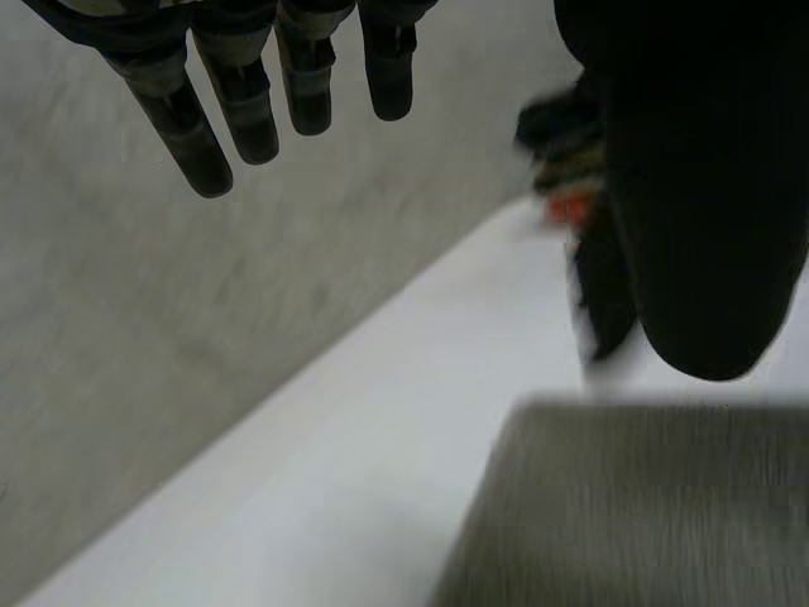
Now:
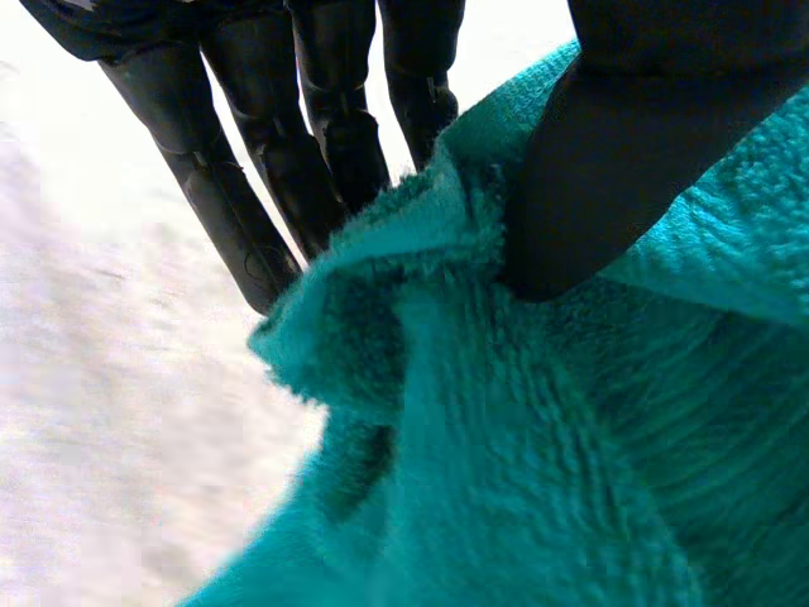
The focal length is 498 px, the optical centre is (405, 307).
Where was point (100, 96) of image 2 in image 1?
out of view
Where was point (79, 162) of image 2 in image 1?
out of view
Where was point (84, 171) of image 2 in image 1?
out of view
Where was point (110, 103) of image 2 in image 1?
out of view
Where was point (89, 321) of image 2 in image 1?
[55, 146]
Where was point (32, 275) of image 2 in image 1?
out of view
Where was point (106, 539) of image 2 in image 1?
[139, 340]
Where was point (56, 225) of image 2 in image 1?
out of view
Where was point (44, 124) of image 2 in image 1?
out of view
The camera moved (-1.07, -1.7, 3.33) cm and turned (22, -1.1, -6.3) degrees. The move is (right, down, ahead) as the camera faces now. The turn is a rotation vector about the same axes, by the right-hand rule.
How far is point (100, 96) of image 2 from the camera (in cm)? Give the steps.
In image 1: out of view, so can't triangulate
Depth ≈ 61.0 cm
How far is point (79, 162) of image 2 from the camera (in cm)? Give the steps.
In image 1: out of view, so can't triangulate
Depth ≈ 57.6 cm
